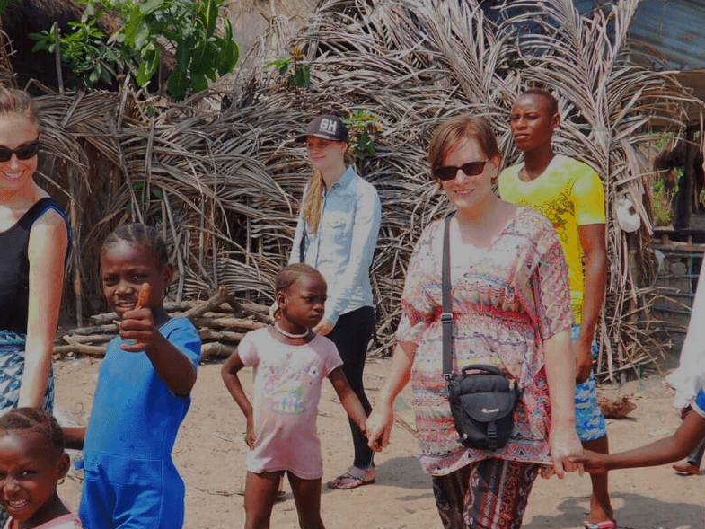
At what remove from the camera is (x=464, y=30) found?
8833 millimetres

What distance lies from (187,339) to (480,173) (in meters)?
1.06

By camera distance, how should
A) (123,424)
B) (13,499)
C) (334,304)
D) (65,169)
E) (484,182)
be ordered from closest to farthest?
(13,499), (123,424), (484,182), (334,304), (65,169)

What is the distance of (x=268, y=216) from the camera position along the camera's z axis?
840 centimetres

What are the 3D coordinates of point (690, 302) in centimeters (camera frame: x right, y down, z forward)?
(358, 41, 1021)

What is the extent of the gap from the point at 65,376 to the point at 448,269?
492 cm

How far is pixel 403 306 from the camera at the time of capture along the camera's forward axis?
3.11 metres

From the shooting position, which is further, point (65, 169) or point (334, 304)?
point (65, 169)

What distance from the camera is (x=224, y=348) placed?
7.91 metres

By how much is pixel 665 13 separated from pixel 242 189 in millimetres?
4418

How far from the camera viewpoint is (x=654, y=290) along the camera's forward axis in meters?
8.36

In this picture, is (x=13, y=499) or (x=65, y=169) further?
(x=65, y=169)

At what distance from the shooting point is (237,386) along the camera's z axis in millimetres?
3747

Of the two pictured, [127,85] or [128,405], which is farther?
[127,85]

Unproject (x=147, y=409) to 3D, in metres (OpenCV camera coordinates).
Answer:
(-0.56, 0.40, 2.50)

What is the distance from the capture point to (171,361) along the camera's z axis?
2398 mm

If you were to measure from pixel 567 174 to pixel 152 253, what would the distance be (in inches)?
85.5

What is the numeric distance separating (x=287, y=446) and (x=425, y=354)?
77 cm

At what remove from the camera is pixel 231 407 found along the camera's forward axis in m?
6.93

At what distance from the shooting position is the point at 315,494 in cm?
351

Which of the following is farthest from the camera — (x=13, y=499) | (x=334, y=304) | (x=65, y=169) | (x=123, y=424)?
(x=65, y=169)

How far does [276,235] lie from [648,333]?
3.43 meters

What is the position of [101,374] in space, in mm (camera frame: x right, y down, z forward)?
(-733, 320, 2644)
